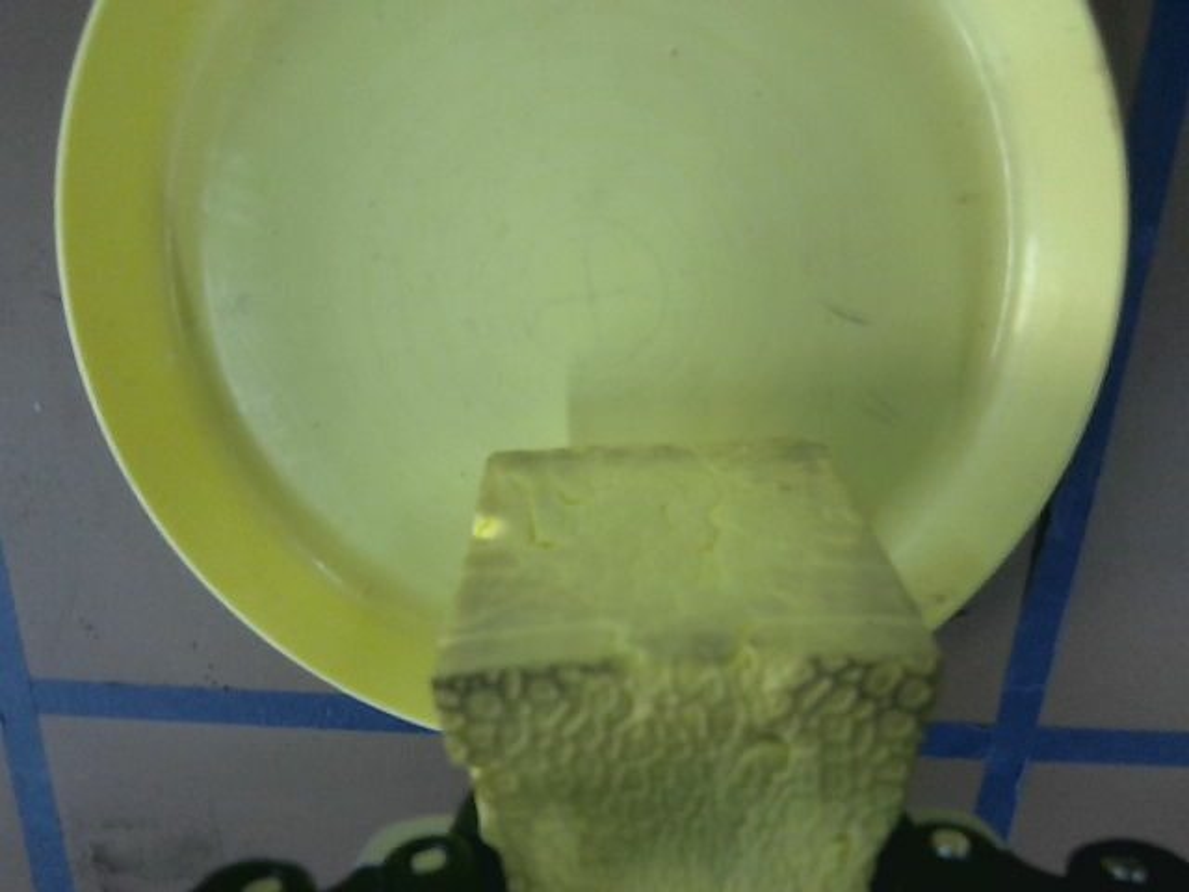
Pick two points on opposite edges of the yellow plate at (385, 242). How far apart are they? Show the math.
Physical size: about 18.5 cm
Opposite edges: (80, 361), (1102, 361)
Size in the image = 1102 - 80 = 1022 px
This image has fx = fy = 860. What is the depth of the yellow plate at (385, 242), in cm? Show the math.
Distance from the camera = focal length * physical size / size in the image = 860 * 18.5 / 1022 = 15.6 cm
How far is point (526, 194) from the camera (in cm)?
16.4
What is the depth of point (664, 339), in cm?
17.2
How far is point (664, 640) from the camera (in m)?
0.104
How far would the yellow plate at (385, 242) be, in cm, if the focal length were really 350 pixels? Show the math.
Distance from the camera = focal length * physical size / size in the image = 350 * 18.5 / 1022 = 6.3 cm
